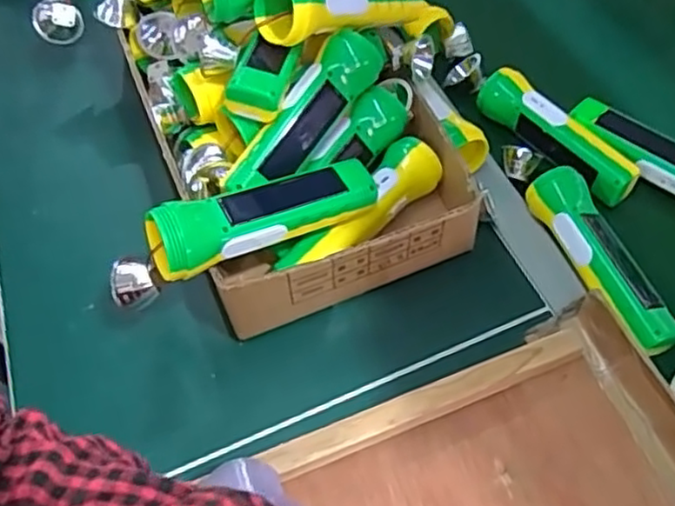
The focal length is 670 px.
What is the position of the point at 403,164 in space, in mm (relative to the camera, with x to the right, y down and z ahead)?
(54, -73, 548)

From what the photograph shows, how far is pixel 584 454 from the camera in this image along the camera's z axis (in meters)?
0.46

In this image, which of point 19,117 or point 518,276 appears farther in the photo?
point 19,117

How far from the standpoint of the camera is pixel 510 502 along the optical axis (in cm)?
45.9

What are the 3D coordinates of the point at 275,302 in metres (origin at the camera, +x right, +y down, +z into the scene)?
(-0.045, 0.035, 0.505)

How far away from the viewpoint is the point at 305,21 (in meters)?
0.51

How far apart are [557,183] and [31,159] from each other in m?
0.51

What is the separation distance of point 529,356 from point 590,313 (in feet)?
0.19

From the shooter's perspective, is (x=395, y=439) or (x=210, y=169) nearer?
(x=395, y=439)

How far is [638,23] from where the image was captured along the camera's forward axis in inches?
51.32

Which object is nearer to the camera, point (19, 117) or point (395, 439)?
point (395, 439)

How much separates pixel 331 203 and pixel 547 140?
25.1 cm

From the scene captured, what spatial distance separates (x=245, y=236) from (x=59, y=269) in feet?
0.67

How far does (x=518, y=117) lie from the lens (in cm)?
62.7

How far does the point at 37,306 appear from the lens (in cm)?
56.9

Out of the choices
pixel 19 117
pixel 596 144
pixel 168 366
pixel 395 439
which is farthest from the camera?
pixel 19 117

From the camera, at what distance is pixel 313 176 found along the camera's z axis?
50.7cm

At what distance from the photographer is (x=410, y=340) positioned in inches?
21.12

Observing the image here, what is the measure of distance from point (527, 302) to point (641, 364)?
0.328 feet

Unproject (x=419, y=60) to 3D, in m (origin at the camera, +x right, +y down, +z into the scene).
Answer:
(0.072, -0.169, 0.577)

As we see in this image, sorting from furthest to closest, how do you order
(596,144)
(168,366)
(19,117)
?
(19,117)
(596,144)
(168,366)

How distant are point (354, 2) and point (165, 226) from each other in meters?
0.24

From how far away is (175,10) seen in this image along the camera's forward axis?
618mm
